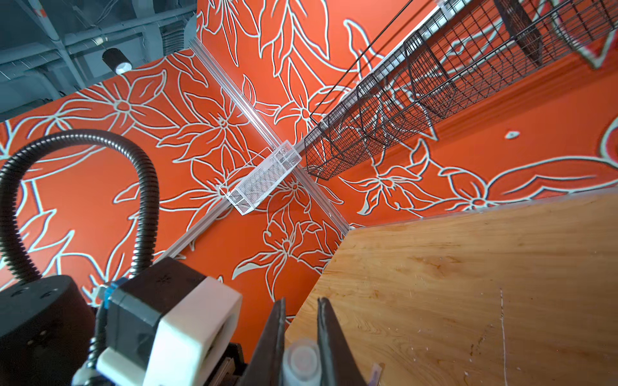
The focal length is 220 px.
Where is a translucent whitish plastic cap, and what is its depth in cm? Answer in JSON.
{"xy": [301, 355], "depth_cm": 6.4}
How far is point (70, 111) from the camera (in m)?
0.618
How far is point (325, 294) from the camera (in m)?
0.695
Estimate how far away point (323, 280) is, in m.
0.773
